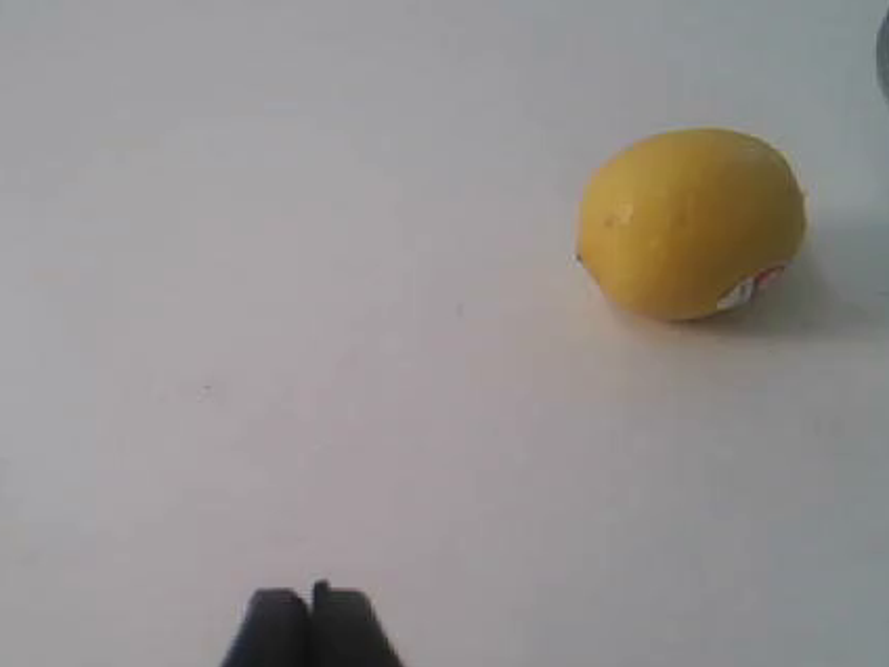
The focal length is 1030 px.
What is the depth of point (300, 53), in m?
0.48
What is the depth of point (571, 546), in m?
0.26
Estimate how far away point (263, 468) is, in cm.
29.7
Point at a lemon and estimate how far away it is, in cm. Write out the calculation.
Location: (690, 221)
Opposite edges: (691, 131), (691, 317)
Apparent size = 317 - 131 = 186 px
Actual size ≈ 5.3 cm
Depth = focal length · actual size / apparent size = 1030 · 5.3 / 186 = 29.3 cm
